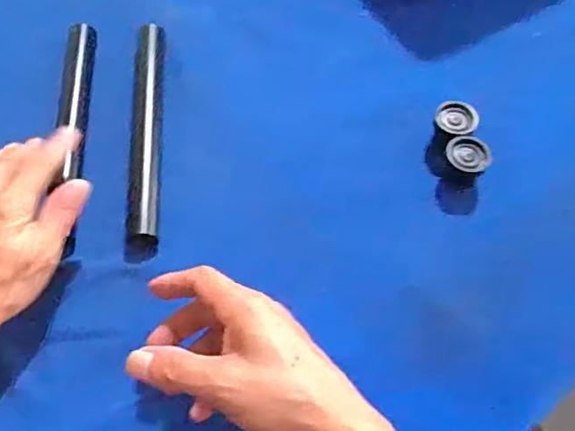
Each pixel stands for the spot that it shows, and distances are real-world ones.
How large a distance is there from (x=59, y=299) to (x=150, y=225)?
8.6 centimetres

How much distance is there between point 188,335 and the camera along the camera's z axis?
393mm

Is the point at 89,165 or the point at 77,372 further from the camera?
the point at 89,165

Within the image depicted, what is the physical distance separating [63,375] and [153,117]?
0.220 meters

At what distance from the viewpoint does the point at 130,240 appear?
0.470m

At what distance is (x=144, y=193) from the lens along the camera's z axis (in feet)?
1.561

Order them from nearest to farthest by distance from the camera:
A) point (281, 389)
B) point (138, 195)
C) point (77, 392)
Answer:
1. point (281, 389)
2. point (77, 392)
3. point (138, 195)

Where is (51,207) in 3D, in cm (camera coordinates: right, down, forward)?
(-16.5, -0.5, 42.0)

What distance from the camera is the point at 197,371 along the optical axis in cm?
32.5

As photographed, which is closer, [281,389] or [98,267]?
[281,389]

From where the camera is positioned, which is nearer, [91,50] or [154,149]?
[154,149]

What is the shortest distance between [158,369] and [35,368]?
147 mm

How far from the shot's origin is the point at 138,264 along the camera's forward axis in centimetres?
46.9

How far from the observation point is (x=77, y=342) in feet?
1.450

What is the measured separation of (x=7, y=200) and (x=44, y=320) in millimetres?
97

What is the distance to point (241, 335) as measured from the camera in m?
0.331

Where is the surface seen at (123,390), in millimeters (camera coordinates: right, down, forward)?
(-118, 127, 431)

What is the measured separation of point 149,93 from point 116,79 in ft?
0.295

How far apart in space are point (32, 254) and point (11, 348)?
0.262ft

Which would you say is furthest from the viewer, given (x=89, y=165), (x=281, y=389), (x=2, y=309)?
(x=89, y=165)

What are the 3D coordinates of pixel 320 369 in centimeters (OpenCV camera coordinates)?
(1.9, 8.6, 32.8)

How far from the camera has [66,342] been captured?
44.1cm

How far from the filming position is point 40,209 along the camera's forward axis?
0.414 meters
